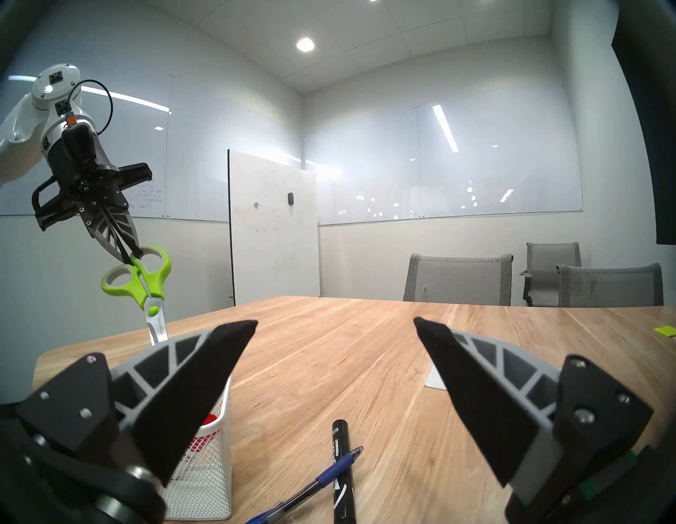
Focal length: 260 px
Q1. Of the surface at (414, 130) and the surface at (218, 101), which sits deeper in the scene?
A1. The surface at (414, 130).

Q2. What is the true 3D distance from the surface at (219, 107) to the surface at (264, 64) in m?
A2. 0.89 m.

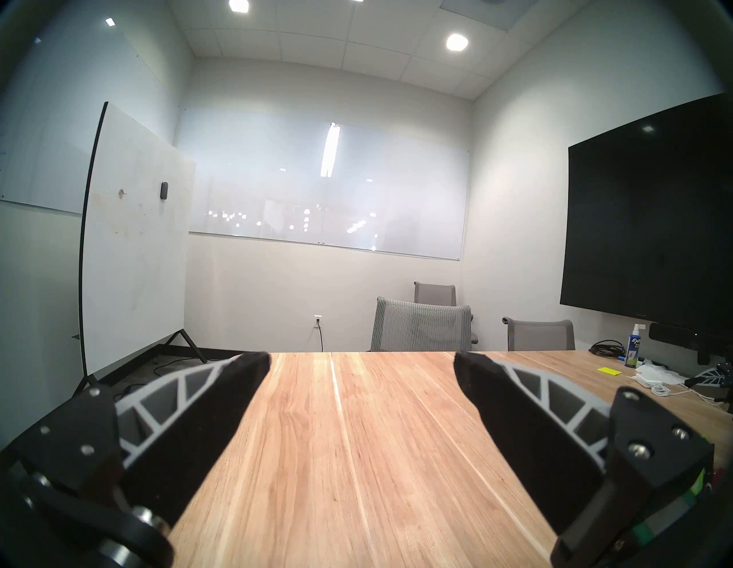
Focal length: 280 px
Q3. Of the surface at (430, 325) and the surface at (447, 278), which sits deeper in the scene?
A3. The surface at (447, 278).

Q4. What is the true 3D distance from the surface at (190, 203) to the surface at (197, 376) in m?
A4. 2.78 m.

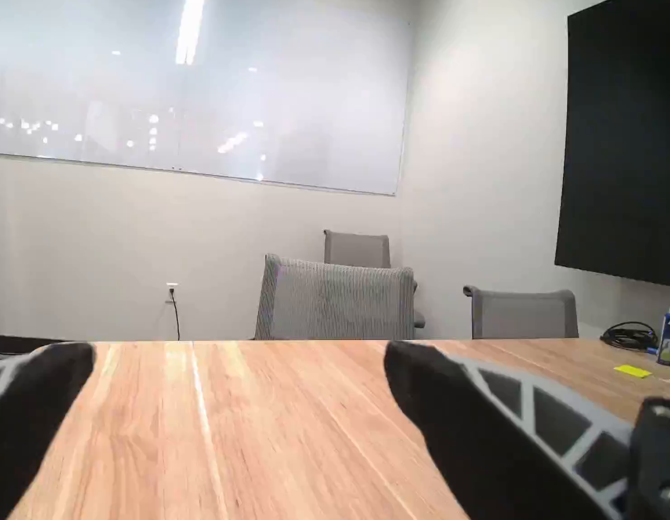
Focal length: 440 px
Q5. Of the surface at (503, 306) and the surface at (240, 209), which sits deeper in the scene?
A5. The surface at (240, 209).

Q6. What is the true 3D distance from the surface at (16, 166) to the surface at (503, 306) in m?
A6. 2.61 m.

